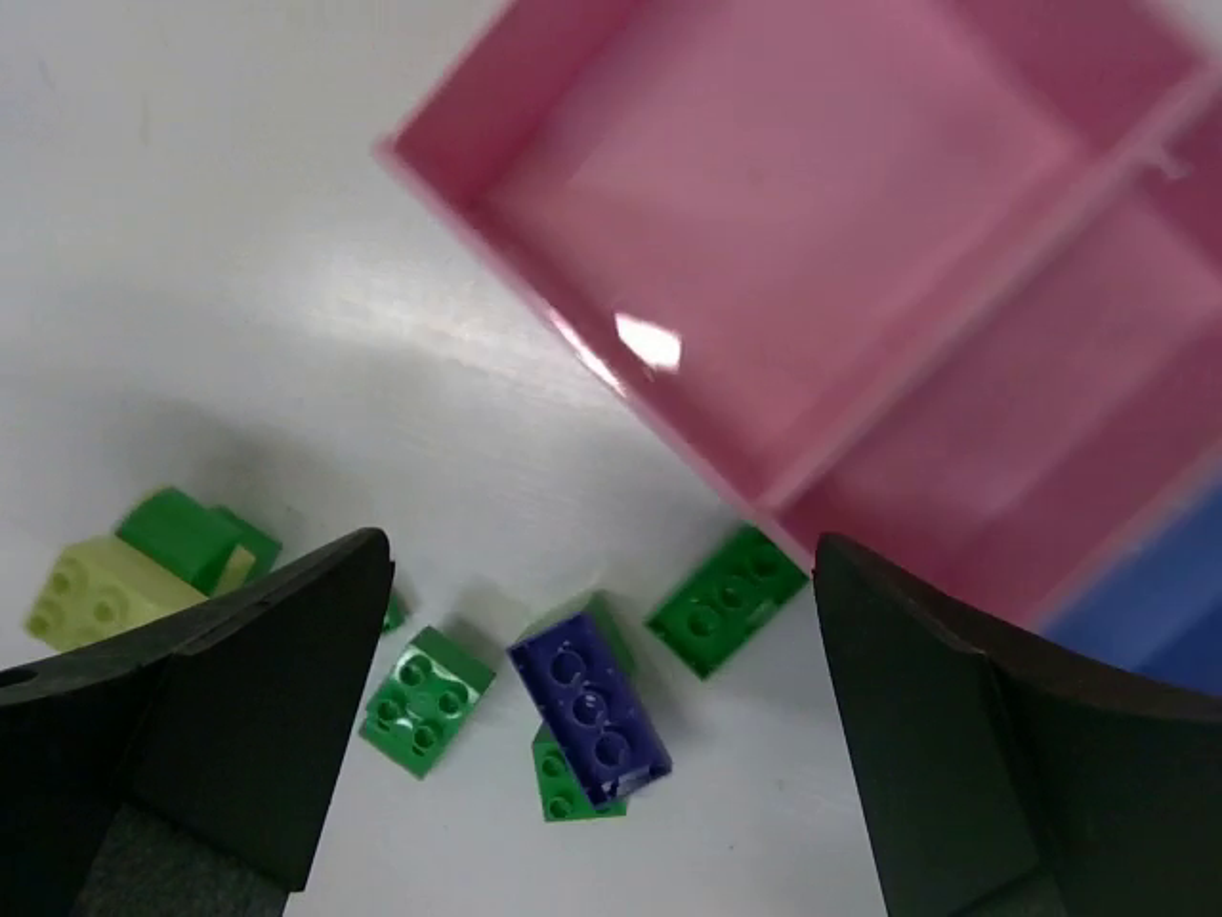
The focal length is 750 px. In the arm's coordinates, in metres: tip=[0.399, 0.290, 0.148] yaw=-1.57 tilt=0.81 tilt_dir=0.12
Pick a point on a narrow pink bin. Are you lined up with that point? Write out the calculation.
Narrow pink bin: pixel (888, 249)
Where the gripper would land if it went straight down: (660, 479)
Offset right in the image ≈ 0.080 m
Offset up in the image ≈ 0.082 m
Image right, in the arm's axes = (cos(yaw), sin(yaw)) = (cos(-1.57), sin(-1.57)) = (0.001, -1.000)
Image up, in the arm's axes = (-sin(yaw), cos(yaw)) = (1.000, 0.001)
Move = offset right × image right + offset up × image up = 0.080 × (0.001, -1.000) + 0.082 × (1.000, 0.001) = (0.082, -0.080) m
New position = tip + move = (0.399, 0.290) + (0.082, -0.080) = (0.481, 0.210) m
Length of the move = √(0.082² + (-0.080)²) = 0.115 m
Lined up (within 0.02 m)? 0.115 ≥ 0.02, so no
